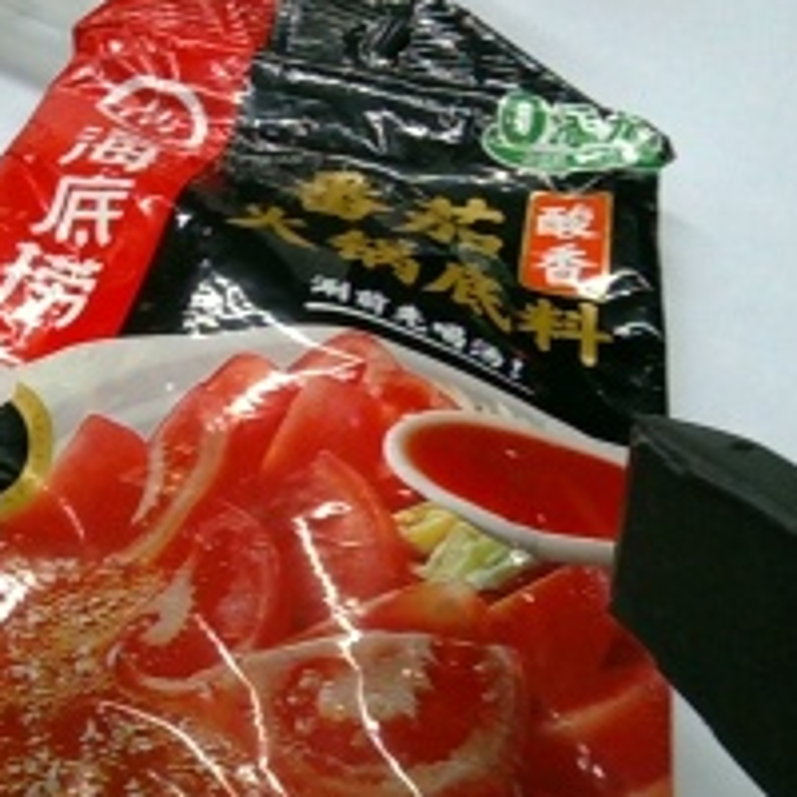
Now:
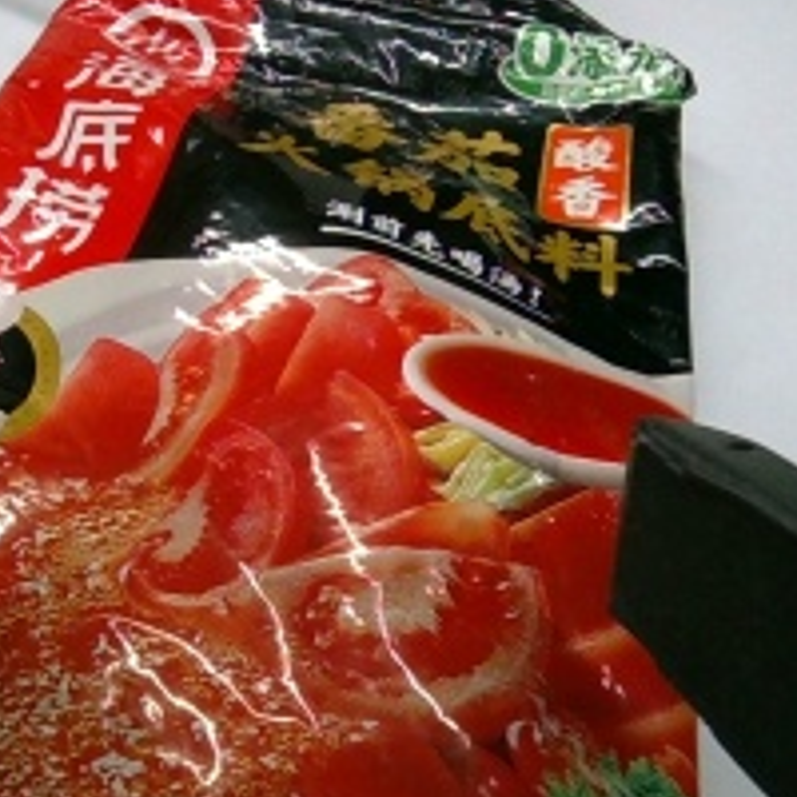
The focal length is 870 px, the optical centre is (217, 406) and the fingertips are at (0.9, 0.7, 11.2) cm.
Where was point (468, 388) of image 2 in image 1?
[448, 467]
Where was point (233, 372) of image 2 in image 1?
[220, 451]
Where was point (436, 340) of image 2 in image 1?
[417, 419]
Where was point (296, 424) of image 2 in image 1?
[281, 504]
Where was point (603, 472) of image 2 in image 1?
[581, 548]
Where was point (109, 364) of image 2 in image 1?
[101, 441]
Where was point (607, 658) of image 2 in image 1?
[584, 736]
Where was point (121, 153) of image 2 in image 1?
[113, 228]
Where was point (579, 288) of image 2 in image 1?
[559, 357]
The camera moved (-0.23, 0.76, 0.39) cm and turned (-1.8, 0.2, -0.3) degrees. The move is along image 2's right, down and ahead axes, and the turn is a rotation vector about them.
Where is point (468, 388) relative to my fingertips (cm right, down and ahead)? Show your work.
In image 1: (448, 467)
Lens distortion: small
With the camera's turn undone = (448, 467) rotated by (1.8, -0.2, 0.3) degrees = (444, 441)
Parallax in y = 441 − 388 = 53 px
Pixels from centre = 441 − 406 = 35 px
Depth = (focal length × move down − pixels from centre × move ahead) / parallax = (870 × 0.76 − 35 × 0.39) / 53 = (661.2 − 13.65) / 53 = 647.55 / 53 = 12.2 cm
Right of the camera = (x − centre x) × depth / focal length = (468 − 217) × 12.2 / 870 = 3.5 cm
Down from the camera = (y − centre y) × depth / focal length = (388 − 406) × 12.2 / 870 = -0.3 cm
From the fingertips = (right, down, depth) − fingertips = (3.5, -0.3, 12.2) − (0.9, 0.7, 11.2) = (2.6, -1.0, 1.0) cm
Between the fingers? maybe
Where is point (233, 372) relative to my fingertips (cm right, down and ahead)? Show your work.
In image 1: (220, 451)
Lens distortion: small
With the camera's turn undone = (220, 451) rotated by (1.8, -0.2, 0.3) degrees = (217, 424)
Parallax in y = 424 − 372 = 52 px
Pixels from centre = 424 − 406 = 18 px
Depth = (focal length × move down − pixels from centre × move ahead) / parallax = (870 × 0.76 − 18 × 0.39) / 52 = (661.2 − 7.02) / 52 = 654.18 / 52 = 12.6 cm
Right of the camera = (x − centre x) × depth / focal length = (233 − 217) × 12.6 / 870 = 0.2 cm
Down from the camera = (y − centre y) × depth / focal length = (372 − 406) × 12.6 / 870 = -0.5 cm
From the fingertips = (right, down, depth) − fingertips = (0.2, -0.5, 12.6) − (0.9, 0.7, 11.2) = (-0.7, -1.2, 1.4) cm
Between the fingers? no
